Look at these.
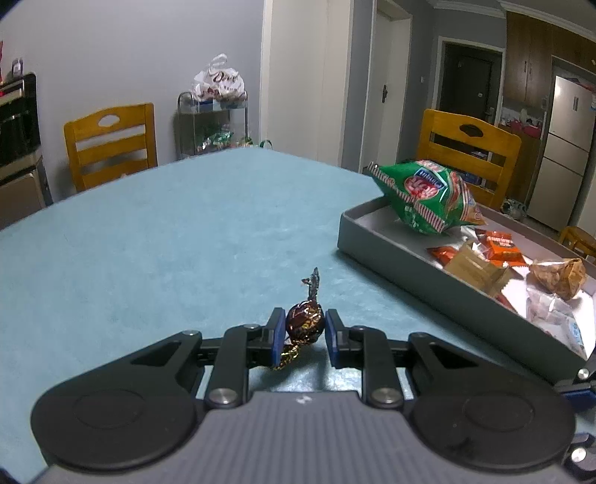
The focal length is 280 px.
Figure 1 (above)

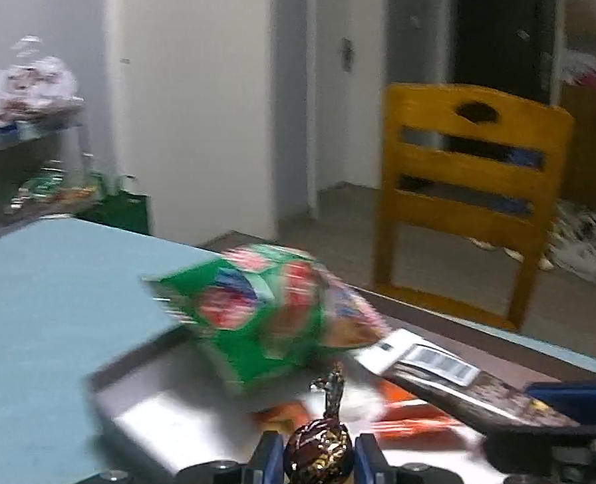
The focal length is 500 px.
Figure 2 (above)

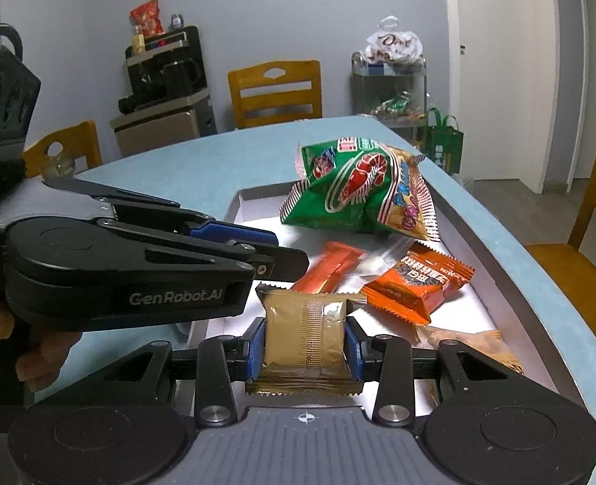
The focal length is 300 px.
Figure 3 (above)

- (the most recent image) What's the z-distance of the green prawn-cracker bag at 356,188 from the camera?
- It's about 23.1 centimeters away.
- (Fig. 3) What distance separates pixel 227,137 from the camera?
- About 67.7 centimeters.
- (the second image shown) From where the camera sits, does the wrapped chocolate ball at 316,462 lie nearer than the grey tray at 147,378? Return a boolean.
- True
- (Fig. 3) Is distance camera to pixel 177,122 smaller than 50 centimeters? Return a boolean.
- False
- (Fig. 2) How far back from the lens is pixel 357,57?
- It's roughly 324.4 centimeters from the lens.
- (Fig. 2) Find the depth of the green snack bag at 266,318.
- Roughly 28.0 centimeters.
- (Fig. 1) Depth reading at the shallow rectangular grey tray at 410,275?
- The camera is 21.8 centimeters from the shallow rectangular grey tray at 410,275.
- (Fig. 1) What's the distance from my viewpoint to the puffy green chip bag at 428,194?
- Its depth is about 26.2 centimeters.
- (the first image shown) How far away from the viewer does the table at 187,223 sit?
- 31.3 centimeters, roughly.
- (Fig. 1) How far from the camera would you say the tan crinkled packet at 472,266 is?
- Somewhere near 19.6 centimeters.
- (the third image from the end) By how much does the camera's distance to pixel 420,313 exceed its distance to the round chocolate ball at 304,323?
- Around 6.6 centimeters, I think.
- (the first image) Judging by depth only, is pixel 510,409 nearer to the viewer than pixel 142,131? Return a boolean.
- True
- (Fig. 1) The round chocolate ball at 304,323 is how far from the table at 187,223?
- Just about 23.3 centimeters.
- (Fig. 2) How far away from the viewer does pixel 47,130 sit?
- Looks like 128.7 centimeters.
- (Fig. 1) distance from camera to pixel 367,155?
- Roughly 294.5 centimeters.
